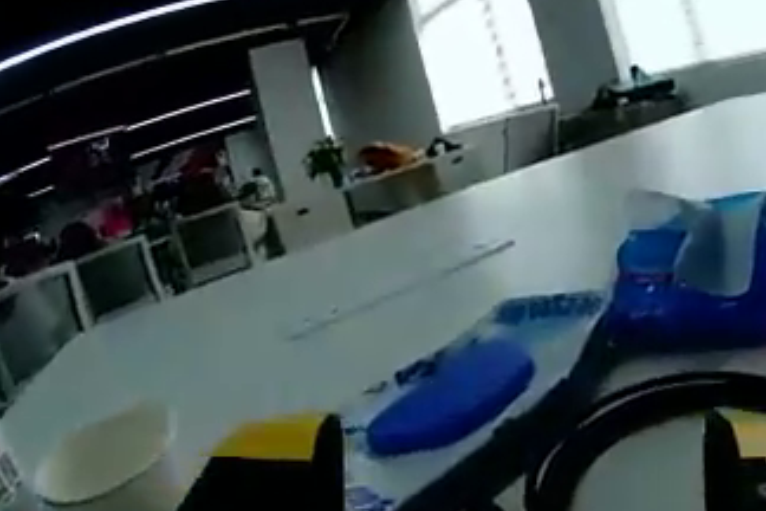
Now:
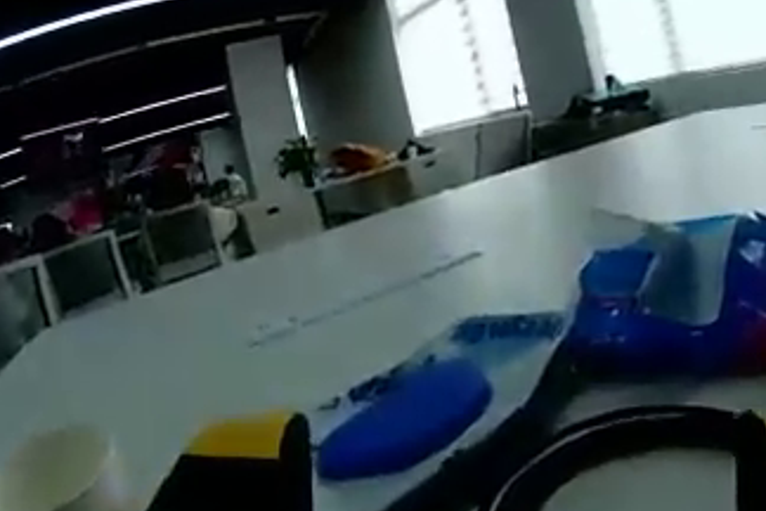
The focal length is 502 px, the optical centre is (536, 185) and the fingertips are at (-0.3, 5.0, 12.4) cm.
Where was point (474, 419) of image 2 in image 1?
[518, 393]
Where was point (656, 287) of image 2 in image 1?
[689, 262]
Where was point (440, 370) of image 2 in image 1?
[483, 350]
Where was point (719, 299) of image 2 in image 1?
[750, 271]
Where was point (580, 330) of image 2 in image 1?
[618, 305]
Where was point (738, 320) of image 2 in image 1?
out of view
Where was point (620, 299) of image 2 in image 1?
[656, 275]
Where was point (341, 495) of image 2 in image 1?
[392, 470]
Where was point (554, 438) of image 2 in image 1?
[596, 406]
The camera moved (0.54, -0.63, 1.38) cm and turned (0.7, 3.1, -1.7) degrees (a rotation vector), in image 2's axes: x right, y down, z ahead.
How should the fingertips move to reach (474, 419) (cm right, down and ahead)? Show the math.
In image 1: (518, 393)
Lens distortion: too large to triangulate
Depth ~ 22.5 cm
Right of the camera ~ -3.1 cm
Down from the camera ~ 11.5 cm
From the fingertips = (right, down, depth) - fingertips = (-3.1, 11.5, 22.5) - (-0.3, 5.0, 12.4) = (-2.8, 6.5, 10.1) cm
Is that point where the fingertips would close? no
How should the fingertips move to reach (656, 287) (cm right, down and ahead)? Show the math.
In image 1: (689, 262)
Lens distortion: small
Corrected for the turn = (689, 262) rotated by (-0.7, -3.1, 1.7) degrees = (658, 271)
Shift in y = 271 - 287 = -16 px
Pixels from centre = 271 - 185 = 86 px
Depth = (focal length * move down - pixels from centre * move ahead) / shift = (502 * (-0.63) - 86 * 1.38) / (-16) = (-316.26 - 118.68) / (-16) = -434.94 / (-16) = 27.2 cm
Right of the camera ~ 6.7 cm
Down from the camera ~ 5.7 cm
From the fingertips = (right, down, depth) - fingertips = (6.7, 5.7, 27.2) - (-0.3, 5.0, 12.4) = (7.0, 0.7, 14.8) cm
Is that point where the fingertips would close? no
